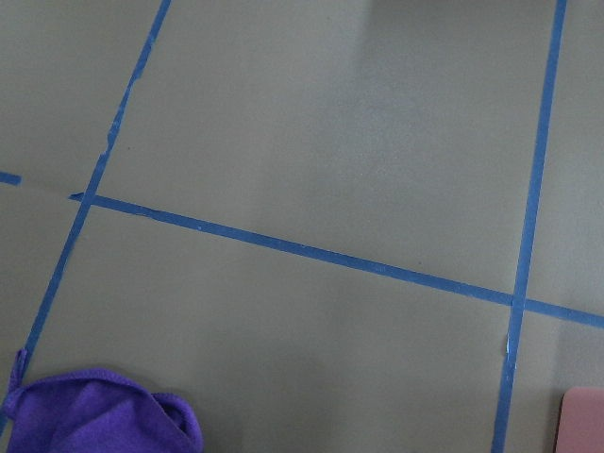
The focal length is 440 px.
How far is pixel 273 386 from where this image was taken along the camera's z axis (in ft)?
1.211

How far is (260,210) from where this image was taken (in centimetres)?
40.6

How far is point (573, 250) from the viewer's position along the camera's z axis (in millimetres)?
385

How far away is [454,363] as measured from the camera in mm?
367

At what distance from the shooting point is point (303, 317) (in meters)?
0.382

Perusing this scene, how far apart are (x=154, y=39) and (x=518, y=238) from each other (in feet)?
1.345

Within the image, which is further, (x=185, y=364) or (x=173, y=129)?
(x=173, y=129)

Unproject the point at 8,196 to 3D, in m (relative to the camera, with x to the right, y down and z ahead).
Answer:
(-0.283, -0.027, 0.419)

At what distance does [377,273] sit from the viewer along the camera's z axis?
38.8 centimetres

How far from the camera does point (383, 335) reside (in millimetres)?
375

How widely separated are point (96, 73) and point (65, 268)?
0.663 ft

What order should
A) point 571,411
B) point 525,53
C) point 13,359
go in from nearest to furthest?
point 571,411 → point 13,359 → point 525,53

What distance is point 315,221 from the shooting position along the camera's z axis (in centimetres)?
40.2

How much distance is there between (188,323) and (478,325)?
253 millimetres

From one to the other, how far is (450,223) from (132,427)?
32.3 centimetres

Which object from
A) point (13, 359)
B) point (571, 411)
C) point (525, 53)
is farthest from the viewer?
point (525, 53)

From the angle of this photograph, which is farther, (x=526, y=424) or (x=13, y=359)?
(x=13, y=359)

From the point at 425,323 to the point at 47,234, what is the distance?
1.165 feet

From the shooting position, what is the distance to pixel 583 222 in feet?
1.283

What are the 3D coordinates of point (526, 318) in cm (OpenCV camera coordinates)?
(19.2, 8.0, 37.3)

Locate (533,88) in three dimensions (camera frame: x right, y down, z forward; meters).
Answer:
(0.226, -0.133, 0.424)

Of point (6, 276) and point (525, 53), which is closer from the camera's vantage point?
point (6, 276)

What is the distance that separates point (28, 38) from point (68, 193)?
18.7 cm
